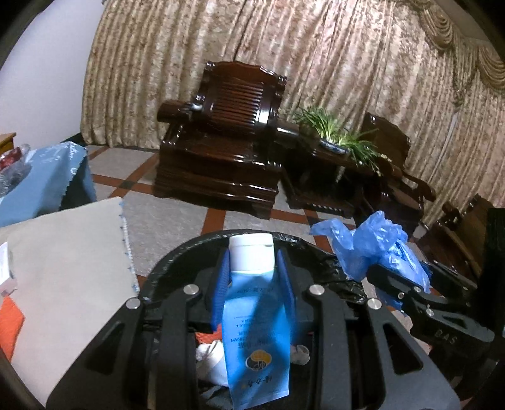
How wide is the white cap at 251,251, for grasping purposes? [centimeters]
2.5 cm

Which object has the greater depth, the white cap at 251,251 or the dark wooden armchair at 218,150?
The dark wooden armchair, I'd say.

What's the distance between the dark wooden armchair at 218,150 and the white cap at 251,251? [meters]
Somewhere around 1.145 m.

